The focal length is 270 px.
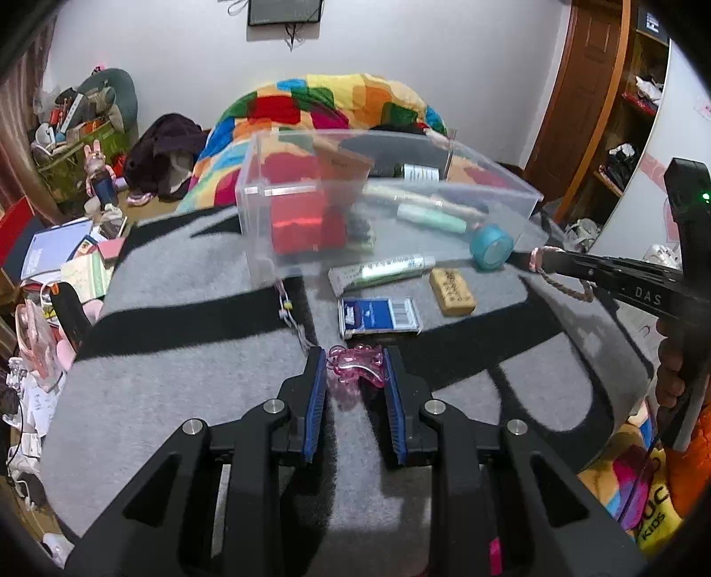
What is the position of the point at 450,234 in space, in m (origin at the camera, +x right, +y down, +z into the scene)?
(0.077, -0.042, 0.209)

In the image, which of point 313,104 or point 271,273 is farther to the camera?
point 313,104

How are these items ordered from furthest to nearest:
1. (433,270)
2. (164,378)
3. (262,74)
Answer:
(262,74) > (433,270) > (164,378)

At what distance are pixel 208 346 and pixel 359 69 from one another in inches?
70.85

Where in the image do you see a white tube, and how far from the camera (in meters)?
[382,269], 0.197 meters

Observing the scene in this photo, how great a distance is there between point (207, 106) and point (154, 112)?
0.372 m

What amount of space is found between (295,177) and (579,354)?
337mm

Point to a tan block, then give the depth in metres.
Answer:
(452, 291), 0.187 metres

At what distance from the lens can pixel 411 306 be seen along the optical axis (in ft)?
0.583

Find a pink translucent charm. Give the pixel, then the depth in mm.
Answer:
(355, 366), 121 mm

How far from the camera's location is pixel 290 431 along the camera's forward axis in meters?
0.070

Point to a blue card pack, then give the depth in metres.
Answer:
(380, 315), 0.169 metres

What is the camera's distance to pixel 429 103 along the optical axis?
1561 mm

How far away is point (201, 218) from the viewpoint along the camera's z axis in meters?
0.249

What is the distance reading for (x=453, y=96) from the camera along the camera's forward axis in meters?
1.529

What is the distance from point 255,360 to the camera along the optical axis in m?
0.145

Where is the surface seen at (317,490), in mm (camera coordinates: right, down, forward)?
(-17, 92, 97)

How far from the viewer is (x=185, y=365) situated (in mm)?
134

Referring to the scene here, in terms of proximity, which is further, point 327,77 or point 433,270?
point 327,77

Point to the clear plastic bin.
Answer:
(382, 209)

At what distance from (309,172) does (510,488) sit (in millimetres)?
320

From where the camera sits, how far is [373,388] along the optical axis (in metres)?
0.140
